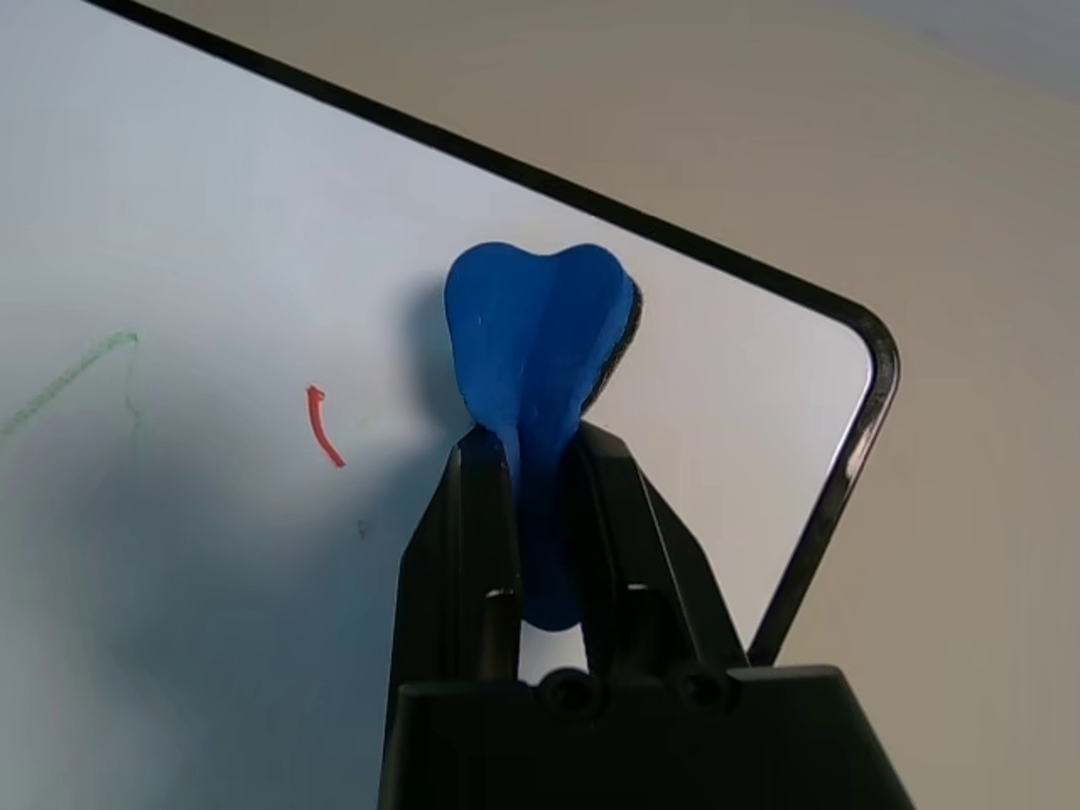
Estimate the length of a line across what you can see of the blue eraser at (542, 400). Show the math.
True span: about 7.9 cm
Edge pixels: (542, 255), (542, 628)
Apparent span = 628 - 255 = 373 px
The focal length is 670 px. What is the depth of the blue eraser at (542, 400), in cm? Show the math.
Distance = focal length * true span / apparent span = 670 * 7.9 / 373 = 14.2 cm
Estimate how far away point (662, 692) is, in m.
0.068
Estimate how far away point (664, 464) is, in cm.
17.7
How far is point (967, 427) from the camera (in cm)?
18.3
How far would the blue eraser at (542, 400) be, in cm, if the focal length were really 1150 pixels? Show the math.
Distance = focal length * true span / apparent span = 1150 * 7.9 / 373 = 24.4 cm
